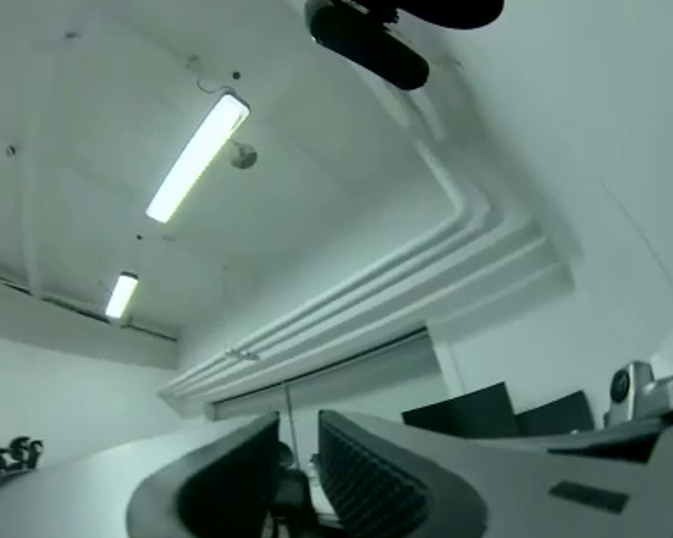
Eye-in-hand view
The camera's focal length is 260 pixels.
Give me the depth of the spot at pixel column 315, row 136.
approx. 2.03 meters

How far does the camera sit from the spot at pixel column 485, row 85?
approx. 1.19 meters

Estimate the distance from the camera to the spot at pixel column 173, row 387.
approx. 3.27 meters

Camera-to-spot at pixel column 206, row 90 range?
approx. 1.58 meters

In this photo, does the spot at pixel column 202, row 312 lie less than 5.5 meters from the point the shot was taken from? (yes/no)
yes

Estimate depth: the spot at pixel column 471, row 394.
approx. 1.32 meters

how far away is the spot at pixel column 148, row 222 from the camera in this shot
approx. 2.37 meters

